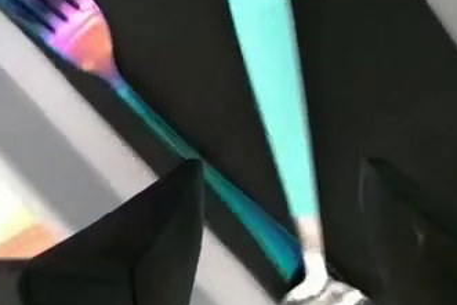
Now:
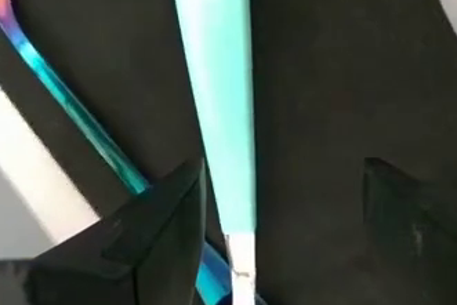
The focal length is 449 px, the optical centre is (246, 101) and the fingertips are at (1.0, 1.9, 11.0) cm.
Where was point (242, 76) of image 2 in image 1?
[296, 101]
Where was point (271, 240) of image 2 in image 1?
[333, 220]
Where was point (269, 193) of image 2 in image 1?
[328, 183]
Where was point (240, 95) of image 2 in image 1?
[299, 114]
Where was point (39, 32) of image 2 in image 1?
[139, 83]
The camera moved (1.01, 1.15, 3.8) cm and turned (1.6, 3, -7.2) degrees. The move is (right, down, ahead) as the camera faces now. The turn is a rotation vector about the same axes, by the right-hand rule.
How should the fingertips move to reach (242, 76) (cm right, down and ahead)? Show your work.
Same point in image 1: (296, 101)
Lens distortion: small
With the camera's turn undone = (296, 101) rotated by (-1.6, -3, 7.2) degrees = (271, 118)
Parallax in y = 118 - 76 = 42 px
Pixels from centre = 118 - 101 = 17 px
Depth = (focal length × move down - pixels from centre × move ahead) / parallax = (449 × 1.15 - 17 × 3.8) / 42 = (516.35 - 64.6) / 42 = 451.75 / 42 = 10.8 cm
Right of the camera = (x - centre x) × depth / focal length = (242 - 246) × 10.8 / 449 = -0.1 cm
Down from the camera = (y - centre y) × depth / focal length = (76 - 101) × 10.8 / 449 = -0.6 cm
Offset = (right, down, depth) - fingertips = (-0.1, -0.6, 10.8) - (1.0, 1.9, 11.0) = (-1.1, -2.5, -0.2) cm
If I closed now, would that point be between the fingertips? no
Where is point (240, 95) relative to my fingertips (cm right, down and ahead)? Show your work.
Same point in image 1: (299, 114)
Lens distortion: small
With the camera's turn undone = (299, 114) rotated by (-1.6, -3, 7.2) degrees = (273, 131)
Parallax in y = 131 - 95 = 36 px
Pixels from centre = 131 - 101 = 30 px
Depth = (focal length × move down - pixels from centre × move ahead) / parallax = (449 × 1.15 - 30 × 3.8) / 36 = (516.35 - 114) / 36 = 402.35 / 36 = 11.2 cm
Right of the camera = (x - centre x) × depth / focal length = (240 - 246) × 11.2 / 449 = -0.1 cm
Down from the camera = (y - centre y) × depth / focal length = (95 - 101) × 11.2 / 449 = -0.1 cm
Offset = (right, down, depth) - fingertips = (-0.1, -0.1, 11.2) - (1.0, 1.9, 11.0) = (-1.1, -2.0, 0.2) cm
If I closed now, would that point be between the fingertips? no
